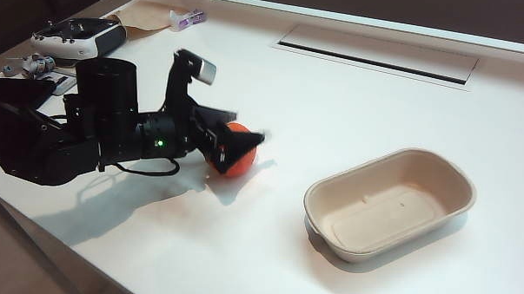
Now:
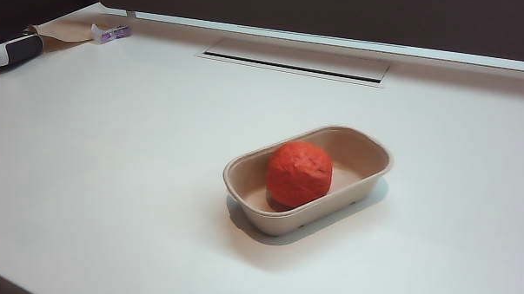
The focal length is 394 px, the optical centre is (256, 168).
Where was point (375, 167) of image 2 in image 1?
[457, 198]
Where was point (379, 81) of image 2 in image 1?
[464, 83]
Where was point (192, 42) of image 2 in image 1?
[266, 30]
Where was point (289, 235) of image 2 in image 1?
[365, 262]
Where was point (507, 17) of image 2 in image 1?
out of view
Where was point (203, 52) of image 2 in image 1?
[278, 42]
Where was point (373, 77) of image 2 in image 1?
[457, 77]
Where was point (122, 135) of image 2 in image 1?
hidden
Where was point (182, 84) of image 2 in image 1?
[259, 82]
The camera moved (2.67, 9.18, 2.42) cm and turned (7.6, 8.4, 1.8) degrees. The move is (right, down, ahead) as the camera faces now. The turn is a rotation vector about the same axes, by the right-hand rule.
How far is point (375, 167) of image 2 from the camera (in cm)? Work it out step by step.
Same point in image 1: (457, 198)
Lens distortion: small
Corrected for the turn = (457, 198) rotated by (-7.6, -8.4, -1.8) degrees = (393, 243)
Shift in y = 243 - 167 = 76 px
Pixels from centre = 243 - 168 = 75 px
Depth = (focal length * move down - pixels from centre * move ahead) / shift = (394 * 9.18 - 75 * 2.42) / 76 = (3616.92 - 181.5) / 76 = 3435.42 / 76 = 45.2 cm
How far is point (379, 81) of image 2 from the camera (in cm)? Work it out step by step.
Same point in image 1: (464, 83)
Lens distortion: small
Corrected for the turn = (464, 83) rotated by (-7.6, -8.4, -1.8) degrees = (390, 135)
Shift in y = 135 - 81 = 54 px
Pixels from centre = 135 - 168 = -33 px
Depth = (focal length * move down - pixels from centre * move ahead) / shift = (394 * 9.18 - (-33) * 2.42) / 54 = (3616.92 - (-79.86)) / 54 = 3696.78 / 54 = 68.5 cm
